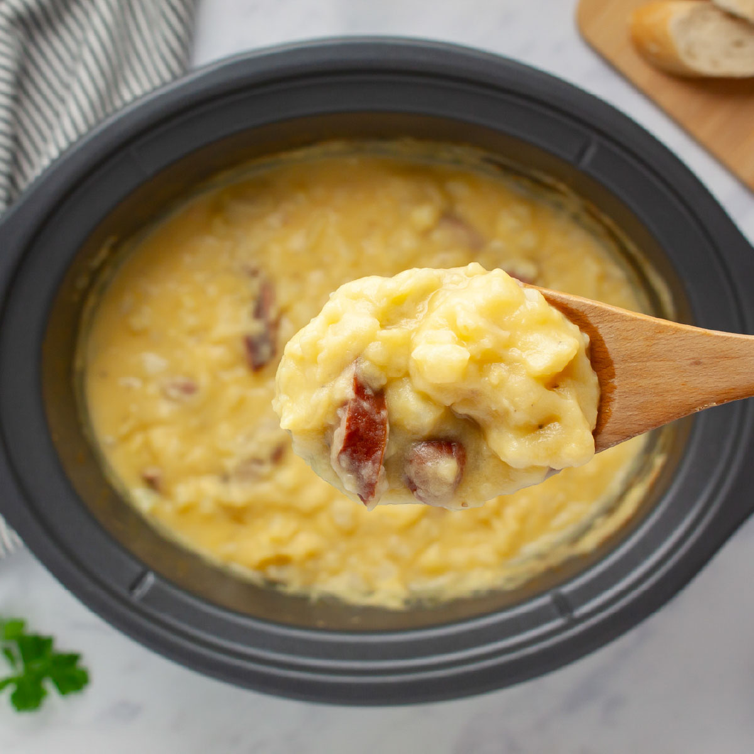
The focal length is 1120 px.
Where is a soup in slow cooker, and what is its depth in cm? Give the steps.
Position in the image: (237, 334)
Edges: (83, 347), (644, 442)
Apparent size = sqrt((644 - 83)**2 + (442 - 347)**2) = 569 px
Physical size ~ 21.6 cm
Depth = focal length * physical size / apparent size = 1120 * 21.6 / 569 = 42.5 cm
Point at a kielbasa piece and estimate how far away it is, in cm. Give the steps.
Position in the image: (361, 440)
Edges: (357, 374), (359, 499)
Apparent size = sqrt((359 - 357)**2 + (499 - 374)**2) = 125 px
Physical size ~ 3.5 cm
Depth = focal length * physical size / apparent size = 1120 * 3.5 / 125 = 31.4 cm
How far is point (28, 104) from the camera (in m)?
0.427
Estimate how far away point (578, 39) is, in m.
0.433
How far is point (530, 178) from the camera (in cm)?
41.6
